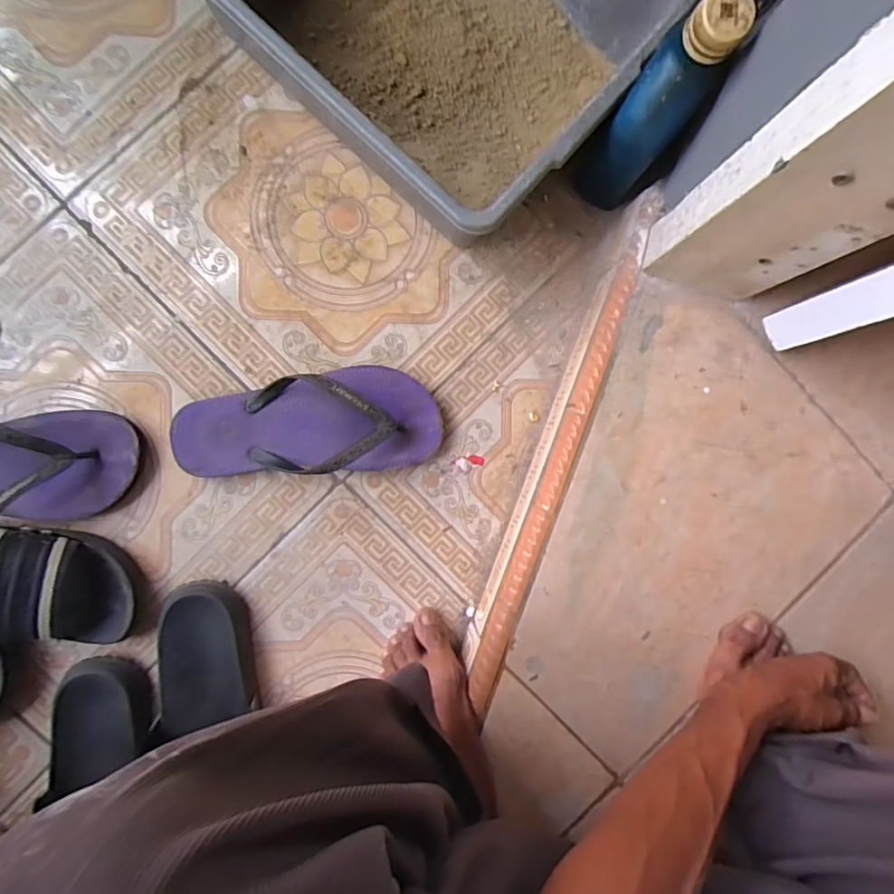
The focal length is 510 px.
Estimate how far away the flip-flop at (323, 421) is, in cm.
51.1
